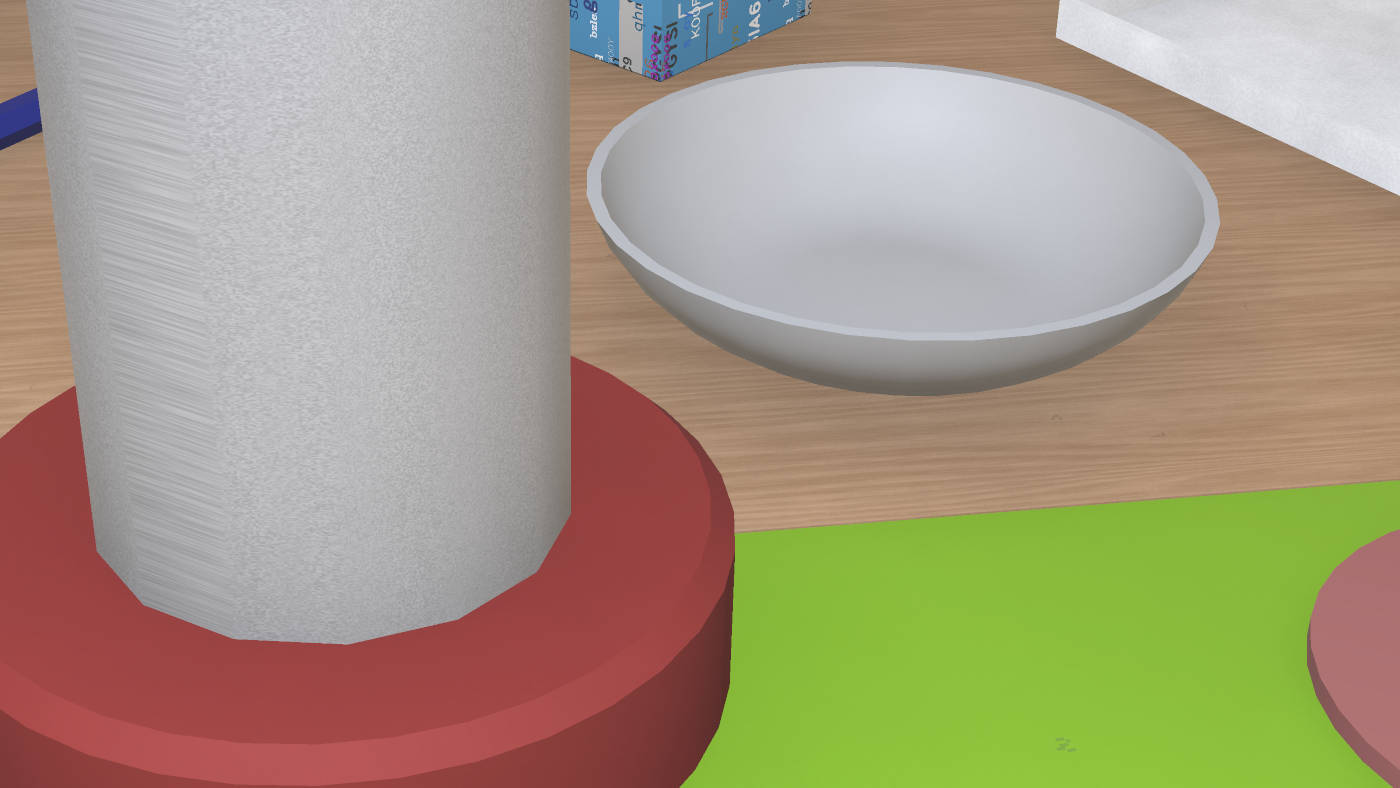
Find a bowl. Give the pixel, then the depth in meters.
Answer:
(901, 222), 0.533 meters

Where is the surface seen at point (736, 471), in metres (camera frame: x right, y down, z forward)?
(0.007, 0.015, 0.451)

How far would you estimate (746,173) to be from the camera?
20.94 inches

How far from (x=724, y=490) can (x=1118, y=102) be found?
25.8 centimetres

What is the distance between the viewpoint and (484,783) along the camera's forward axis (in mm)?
330

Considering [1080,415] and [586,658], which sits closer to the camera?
[586,658]

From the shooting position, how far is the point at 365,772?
0.324 m

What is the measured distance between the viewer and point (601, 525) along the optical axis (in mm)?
371

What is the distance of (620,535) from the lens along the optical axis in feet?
1.211

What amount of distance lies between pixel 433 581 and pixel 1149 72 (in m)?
0.335

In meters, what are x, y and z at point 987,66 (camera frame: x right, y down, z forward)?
(0.076, -0.087, 0.624)

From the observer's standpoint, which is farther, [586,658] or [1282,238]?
[1282,238]

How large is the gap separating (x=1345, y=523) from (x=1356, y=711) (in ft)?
0.207

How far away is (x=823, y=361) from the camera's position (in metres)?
0.443

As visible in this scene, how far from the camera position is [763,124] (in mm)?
537

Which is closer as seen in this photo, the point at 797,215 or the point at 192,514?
the point at 192,514

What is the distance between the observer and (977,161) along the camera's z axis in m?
0.538

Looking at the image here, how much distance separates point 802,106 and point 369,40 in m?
0.252
